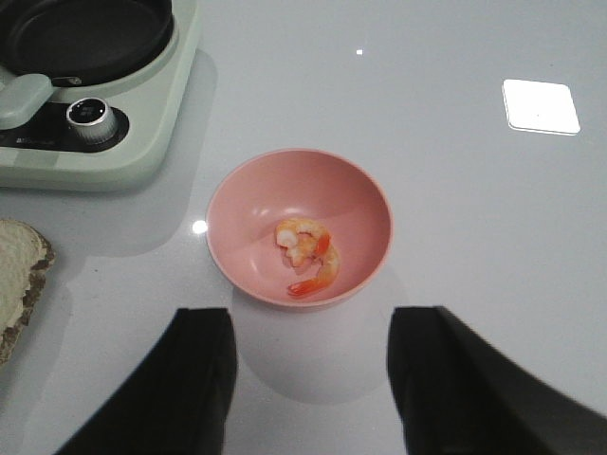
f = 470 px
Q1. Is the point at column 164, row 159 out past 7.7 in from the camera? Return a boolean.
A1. True

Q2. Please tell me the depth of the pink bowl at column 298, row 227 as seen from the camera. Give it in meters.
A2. Depth: 0.375 m.

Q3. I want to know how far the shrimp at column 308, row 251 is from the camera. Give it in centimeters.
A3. It's about 36.6 cm away.

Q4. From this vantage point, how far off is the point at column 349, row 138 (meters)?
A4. Looks like 0.459 m.

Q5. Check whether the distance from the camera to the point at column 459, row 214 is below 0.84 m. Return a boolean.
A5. True

